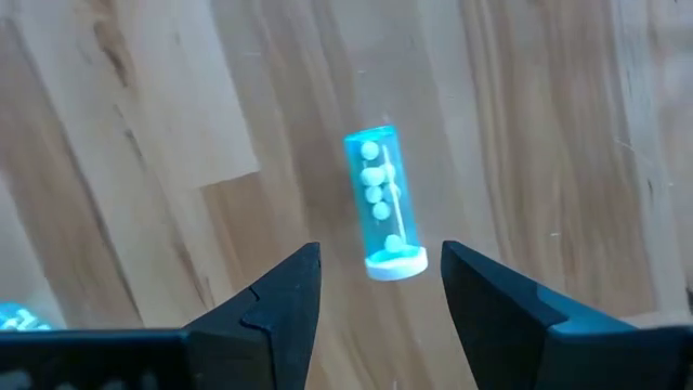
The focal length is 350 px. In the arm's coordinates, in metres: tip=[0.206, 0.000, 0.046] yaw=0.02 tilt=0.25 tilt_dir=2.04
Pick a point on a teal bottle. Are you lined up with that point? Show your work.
Teal bottle: pixel (381, 204)
Going straight down, the gripper lands at: (390, 218)
Error right in the image ≈ -0.004 m
Error up in the image ≈ 0.007 m
Image right, in the arm's axes = (cos(yaw), sin(yaw)) = (cos(0.02), sin(0.02)) = (1.000, 0.020)
Image up, in the arm's axes = (-sin(yaw), cos(yaw)) = (-0.020, 1.000)
Move = error right × image right + error up × image up = -0.004 × (1.000, 0.020) + 0.007 × (-0.020, 1.000) = (-0.004, 0.007) m
Target = tip + move = (0.206, 0.000) + (-0.004, 0.007) = (0.202, 0.007) m
Length of the move = √((-0.004)² + 0.007²) = 0.008 m
Lined up (within 0.02 m)? 0.008 < 0.02, so yes
